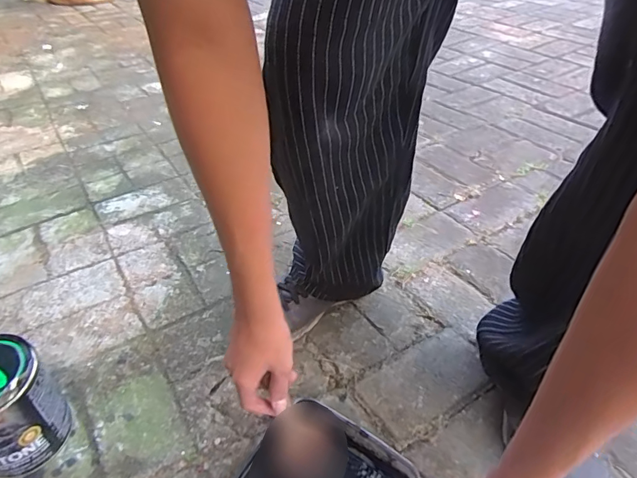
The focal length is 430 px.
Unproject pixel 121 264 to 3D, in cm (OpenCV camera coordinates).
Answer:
(-36.4, 4.6, 75.6)

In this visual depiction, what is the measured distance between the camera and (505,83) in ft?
4.960

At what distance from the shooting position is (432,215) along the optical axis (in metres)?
0.935

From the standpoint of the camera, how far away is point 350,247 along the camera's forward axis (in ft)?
1.856

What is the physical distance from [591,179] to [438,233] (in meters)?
0.515

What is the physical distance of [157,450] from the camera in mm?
505

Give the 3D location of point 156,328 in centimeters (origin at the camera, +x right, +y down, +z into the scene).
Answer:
(-25.5, 14.0, 64.9)

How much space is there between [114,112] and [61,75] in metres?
0.484

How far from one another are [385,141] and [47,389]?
464mm

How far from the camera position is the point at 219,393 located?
22.59 inches

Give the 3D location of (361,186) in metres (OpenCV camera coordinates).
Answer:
(0.044, -0.057, 0.471)

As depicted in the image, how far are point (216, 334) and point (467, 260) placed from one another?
0.481 m

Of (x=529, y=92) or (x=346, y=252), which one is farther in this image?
(x=529, y=92)

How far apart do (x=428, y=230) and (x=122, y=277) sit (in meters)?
0.595

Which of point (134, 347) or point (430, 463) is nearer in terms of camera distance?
point (430, 463)

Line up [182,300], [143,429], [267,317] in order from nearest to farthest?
[267,317] < [143,429] < [182,300]

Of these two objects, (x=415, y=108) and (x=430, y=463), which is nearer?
(x=415, y=108)

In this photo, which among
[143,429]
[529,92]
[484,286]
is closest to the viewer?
[143,429]

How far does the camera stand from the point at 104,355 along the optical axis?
602mm

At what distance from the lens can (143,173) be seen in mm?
1006

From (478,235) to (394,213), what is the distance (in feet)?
1.307

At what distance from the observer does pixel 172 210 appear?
0.895 meters

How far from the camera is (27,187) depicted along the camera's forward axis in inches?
37.48
